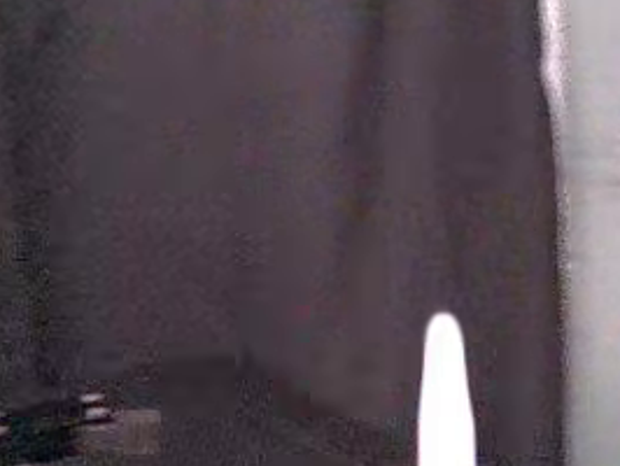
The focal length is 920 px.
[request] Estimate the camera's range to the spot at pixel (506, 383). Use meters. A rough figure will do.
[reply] approx. 0.88 m
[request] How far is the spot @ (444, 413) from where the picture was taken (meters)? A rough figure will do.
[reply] approx. 0.16 m
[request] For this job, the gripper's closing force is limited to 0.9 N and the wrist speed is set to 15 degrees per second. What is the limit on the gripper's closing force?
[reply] 0.9 N
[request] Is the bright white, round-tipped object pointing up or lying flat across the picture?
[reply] It is pointing up, with its rounded tip at the top.
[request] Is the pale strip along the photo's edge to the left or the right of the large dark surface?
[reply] Right
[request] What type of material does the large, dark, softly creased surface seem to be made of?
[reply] Fabric
